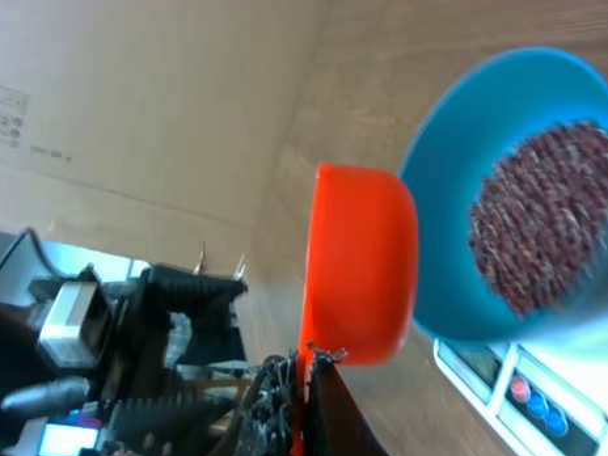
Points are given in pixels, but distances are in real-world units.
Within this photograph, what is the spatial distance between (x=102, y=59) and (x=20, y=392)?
737mm

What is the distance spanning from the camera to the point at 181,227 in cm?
102.7

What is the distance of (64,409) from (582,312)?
1.092 feet

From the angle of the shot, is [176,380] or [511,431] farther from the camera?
[176,380]

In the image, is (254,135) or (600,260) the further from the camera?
(254,135)

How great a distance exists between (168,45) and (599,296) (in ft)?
2.930

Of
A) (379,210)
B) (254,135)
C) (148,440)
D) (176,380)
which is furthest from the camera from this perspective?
(254,135)

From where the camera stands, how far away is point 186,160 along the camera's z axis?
3.183ft

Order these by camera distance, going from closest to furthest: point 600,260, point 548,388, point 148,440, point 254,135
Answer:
point 600,260 < point 548,388 < point 148,440 < point 254,135

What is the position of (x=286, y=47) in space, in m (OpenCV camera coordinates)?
(-0.038, -0.394, 0.924)

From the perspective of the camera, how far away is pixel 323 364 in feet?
0.284

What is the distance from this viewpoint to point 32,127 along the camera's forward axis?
88.4 centimetres

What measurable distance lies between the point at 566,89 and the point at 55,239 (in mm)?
1036

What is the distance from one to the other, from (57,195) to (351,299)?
39.53 inches

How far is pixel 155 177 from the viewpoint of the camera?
969 mm

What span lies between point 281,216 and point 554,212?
681 millimetres

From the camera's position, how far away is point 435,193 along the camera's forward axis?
0.313 meters

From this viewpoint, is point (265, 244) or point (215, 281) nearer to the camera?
point (215, 281)

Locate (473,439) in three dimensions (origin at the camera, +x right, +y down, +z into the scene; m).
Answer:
(0.129, 0.161, 0.322)

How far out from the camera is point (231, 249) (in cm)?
107.9

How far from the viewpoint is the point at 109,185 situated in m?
0.955

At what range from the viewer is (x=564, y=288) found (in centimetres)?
22.8

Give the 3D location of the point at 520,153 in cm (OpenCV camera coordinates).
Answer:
(14.0, -4.8, 27.1)
